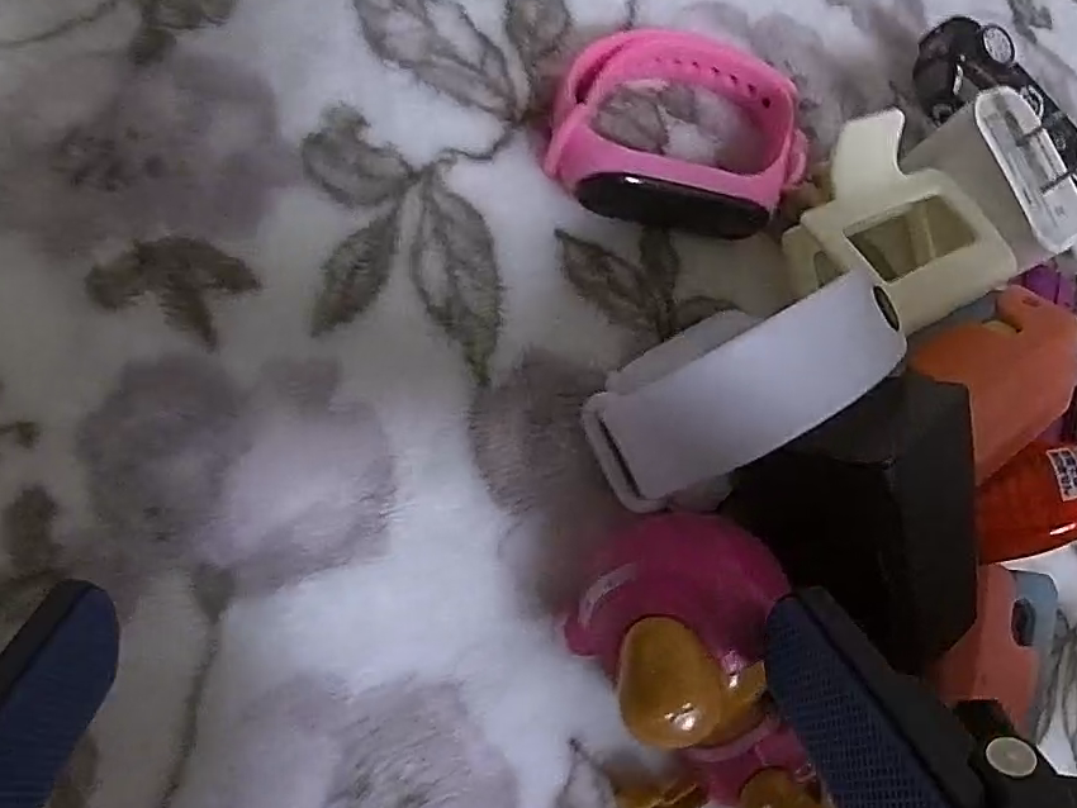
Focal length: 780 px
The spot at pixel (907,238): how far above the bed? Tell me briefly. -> It's 2 centimetres up.
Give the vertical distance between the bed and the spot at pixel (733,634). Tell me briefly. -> It's 3 centimetres up.
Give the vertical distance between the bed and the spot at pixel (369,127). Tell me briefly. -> It's 0 centimetres up.
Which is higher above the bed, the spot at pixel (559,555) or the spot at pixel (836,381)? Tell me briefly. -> The spot at pixel (836,381) is higher.
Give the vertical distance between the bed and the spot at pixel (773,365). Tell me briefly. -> It's 4 centimetres up.
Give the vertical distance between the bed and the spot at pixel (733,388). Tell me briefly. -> Its height is 4 centimetres.
